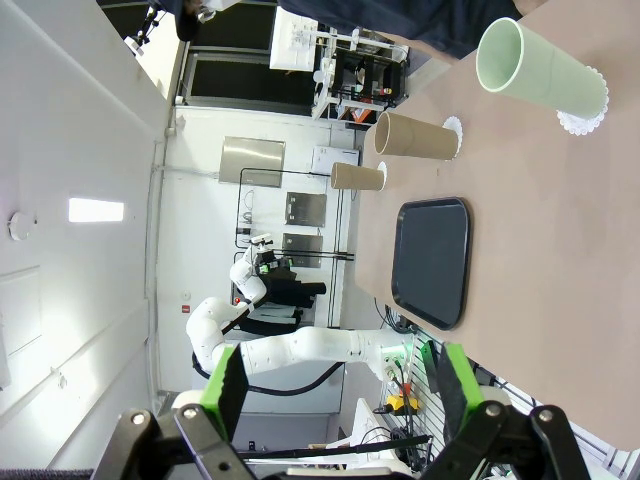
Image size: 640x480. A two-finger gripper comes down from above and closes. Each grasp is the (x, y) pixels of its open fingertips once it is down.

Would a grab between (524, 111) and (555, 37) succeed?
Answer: No

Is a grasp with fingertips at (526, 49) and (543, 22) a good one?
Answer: Yes

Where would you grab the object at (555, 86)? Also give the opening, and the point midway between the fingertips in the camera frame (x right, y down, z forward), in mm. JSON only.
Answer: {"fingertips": [[518, 106], [546, 34]], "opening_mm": 90, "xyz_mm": [220, -186, 292]}

